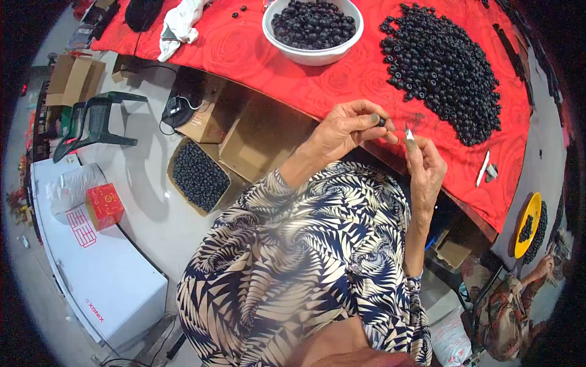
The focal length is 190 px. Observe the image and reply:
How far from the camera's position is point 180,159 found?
695 millimetres

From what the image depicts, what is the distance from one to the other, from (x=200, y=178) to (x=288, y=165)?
0.532 metres

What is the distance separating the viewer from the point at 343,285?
0.184m

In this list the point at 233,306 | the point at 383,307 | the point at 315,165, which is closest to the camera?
the point at 233,306

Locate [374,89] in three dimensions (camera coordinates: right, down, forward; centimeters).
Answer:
(15.2, -18.1, 28.2)

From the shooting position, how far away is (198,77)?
1.981 feet

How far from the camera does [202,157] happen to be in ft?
2.254

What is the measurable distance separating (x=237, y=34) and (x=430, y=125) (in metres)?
0.437

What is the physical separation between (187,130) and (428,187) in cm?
77.9

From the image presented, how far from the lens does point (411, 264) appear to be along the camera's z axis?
29.8cm

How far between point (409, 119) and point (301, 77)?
0.705ft

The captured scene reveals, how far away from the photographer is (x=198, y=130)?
0.644m

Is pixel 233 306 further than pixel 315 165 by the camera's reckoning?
No

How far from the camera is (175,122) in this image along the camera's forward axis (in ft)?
2.086

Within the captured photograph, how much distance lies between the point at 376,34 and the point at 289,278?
0.449m

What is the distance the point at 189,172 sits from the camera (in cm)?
69.7

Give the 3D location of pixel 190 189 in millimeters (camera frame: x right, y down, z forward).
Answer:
(-426, 2, 721)

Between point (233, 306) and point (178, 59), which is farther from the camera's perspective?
point (178, 59)

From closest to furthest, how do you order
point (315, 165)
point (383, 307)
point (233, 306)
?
point (233, 306) < point (383, 307) < point (315, 165)

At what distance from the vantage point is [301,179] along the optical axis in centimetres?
31.7

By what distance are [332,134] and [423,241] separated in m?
0.255

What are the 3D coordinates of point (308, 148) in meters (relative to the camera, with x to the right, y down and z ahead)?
(0.028, -0.061, 0.282)
